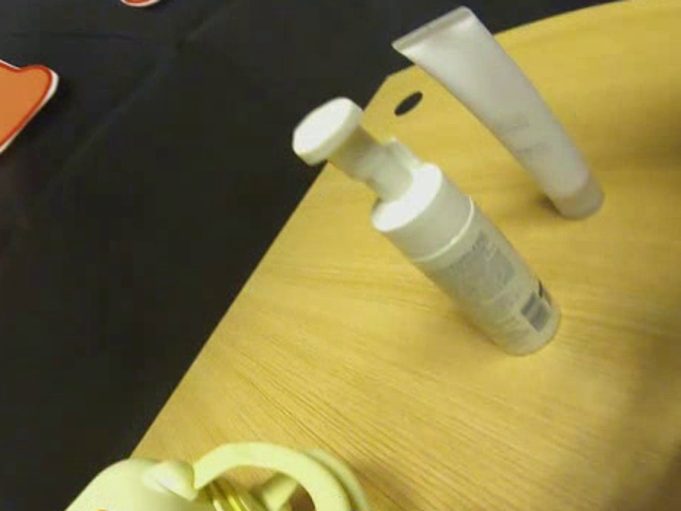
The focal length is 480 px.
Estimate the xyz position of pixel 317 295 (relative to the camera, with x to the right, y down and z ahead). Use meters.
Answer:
(-0.028, 0.055, 0.565)

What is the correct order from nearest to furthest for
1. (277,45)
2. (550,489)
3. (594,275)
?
(550,489)
(594,275)
(277,45)

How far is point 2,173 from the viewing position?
0.463 m

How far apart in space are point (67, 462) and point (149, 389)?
7.10 inches

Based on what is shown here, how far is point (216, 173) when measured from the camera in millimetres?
650

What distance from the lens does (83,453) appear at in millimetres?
540

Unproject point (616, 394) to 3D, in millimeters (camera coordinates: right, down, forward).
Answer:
(179, 85, 245)

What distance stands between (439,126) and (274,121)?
25.0 cm

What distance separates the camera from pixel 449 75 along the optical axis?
0.920 ft

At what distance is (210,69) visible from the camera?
63.2cm

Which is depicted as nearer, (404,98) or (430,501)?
(430,501)

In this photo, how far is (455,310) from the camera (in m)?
0.406

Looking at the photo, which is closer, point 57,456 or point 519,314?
point 519,314

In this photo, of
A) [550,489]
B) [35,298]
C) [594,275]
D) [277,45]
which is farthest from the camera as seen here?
[277,45]

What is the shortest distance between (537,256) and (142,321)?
50.3 centimetres

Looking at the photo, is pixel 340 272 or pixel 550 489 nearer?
pixel 550 489

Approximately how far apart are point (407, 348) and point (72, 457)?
512 millimetres

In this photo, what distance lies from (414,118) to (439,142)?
4.53 inches

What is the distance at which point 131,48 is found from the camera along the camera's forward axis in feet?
1.827

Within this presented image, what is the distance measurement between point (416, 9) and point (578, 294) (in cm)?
83.4

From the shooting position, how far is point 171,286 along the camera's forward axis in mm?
619

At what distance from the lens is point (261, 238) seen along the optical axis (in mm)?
700

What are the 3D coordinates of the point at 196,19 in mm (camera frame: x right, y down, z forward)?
(-188, -421, 611)
